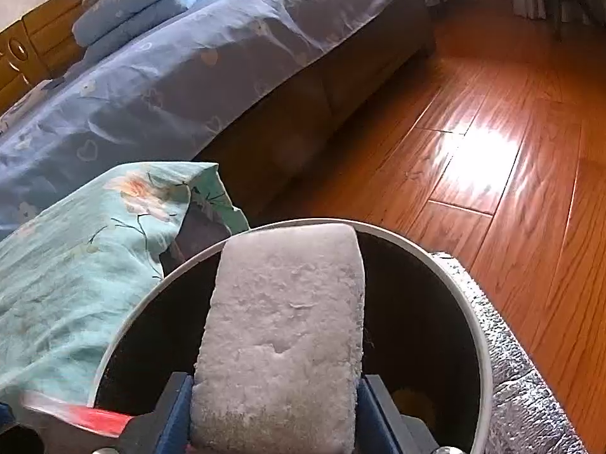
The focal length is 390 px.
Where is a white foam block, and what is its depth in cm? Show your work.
Pixel: (278, 368)
Endpoints: (204, 335), (361, 349)
Span in pixels = √((361 − 204)² + (349 − 335)²) = 158 px
Real span ≈ 4.8 cm
Distance = focal length × real span ÷ span in pixels = 390 × 4.8 ÷ 158 = 11.8 cm
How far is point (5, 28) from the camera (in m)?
1.67
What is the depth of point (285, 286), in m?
0.12
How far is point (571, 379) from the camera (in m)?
0.47
